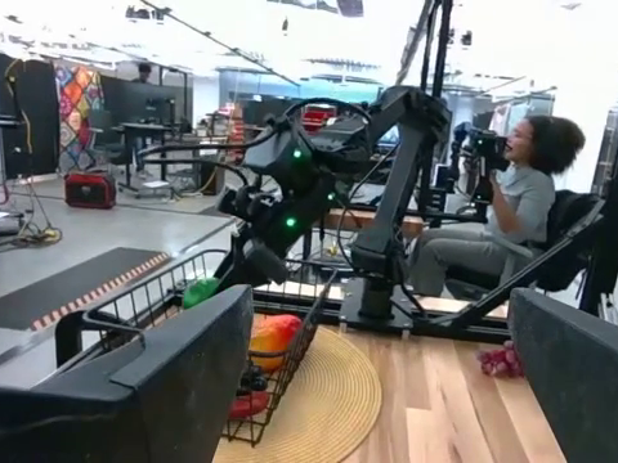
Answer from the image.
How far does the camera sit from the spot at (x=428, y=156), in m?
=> That's 0.610 m.
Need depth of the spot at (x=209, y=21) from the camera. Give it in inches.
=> Around 190.5 in.
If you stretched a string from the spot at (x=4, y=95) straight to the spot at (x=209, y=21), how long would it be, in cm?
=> Around 214.1 cm, point to point.
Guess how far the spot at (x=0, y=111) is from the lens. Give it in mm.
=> About 3970 mm from the camera.
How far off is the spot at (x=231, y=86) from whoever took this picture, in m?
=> That's 5.118 m.
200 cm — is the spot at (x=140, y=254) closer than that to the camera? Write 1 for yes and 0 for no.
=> 0
